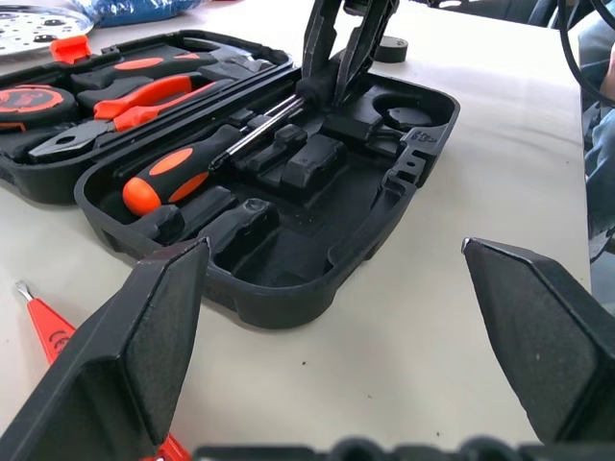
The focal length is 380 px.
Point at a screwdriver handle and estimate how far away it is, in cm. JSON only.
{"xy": [167, 181], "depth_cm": 19.6}
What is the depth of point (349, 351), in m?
0.16
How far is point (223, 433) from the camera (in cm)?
12.8
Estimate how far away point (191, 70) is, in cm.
32.0
